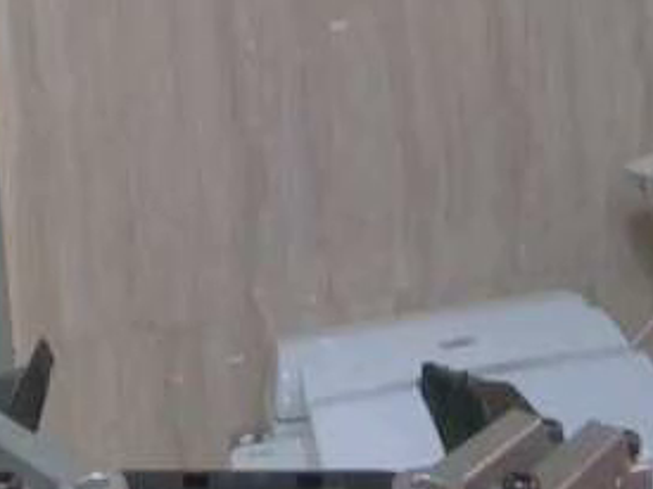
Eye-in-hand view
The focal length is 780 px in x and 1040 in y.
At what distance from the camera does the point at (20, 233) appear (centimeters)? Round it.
about 107 cm
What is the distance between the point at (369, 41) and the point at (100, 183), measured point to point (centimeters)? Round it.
about 42 cm
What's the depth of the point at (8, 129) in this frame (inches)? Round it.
about 42 in
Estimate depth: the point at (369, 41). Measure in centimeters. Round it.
about 113 cm
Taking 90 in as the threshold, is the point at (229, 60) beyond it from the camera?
no
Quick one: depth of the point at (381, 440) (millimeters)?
about 827 mm
